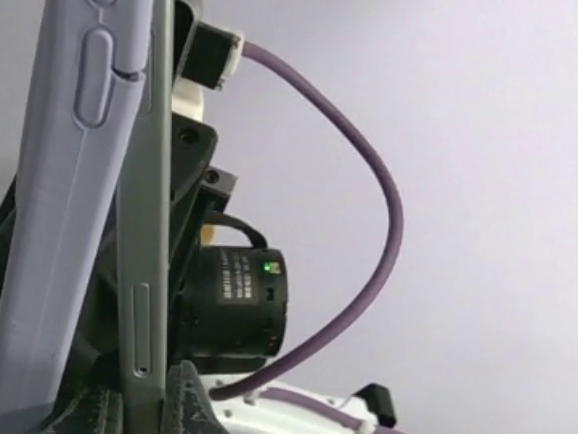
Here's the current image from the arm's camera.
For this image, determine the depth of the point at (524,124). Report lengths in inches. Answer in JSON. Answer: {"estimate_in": 32.9}
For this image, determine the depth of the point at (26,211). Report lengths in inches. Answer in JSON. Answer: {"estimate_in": 3.8}
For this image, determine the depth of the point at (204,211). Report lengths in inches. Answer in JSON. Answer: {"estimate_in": 10.7}
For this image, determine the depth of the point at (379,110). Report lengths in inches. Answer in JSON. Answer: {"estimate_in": 31.8}
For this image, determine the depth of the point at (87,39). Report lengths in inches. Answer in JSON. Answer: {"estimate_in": 3.6}
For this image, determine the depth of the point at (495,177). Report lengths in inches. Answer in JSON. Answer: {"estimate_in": 33.1}
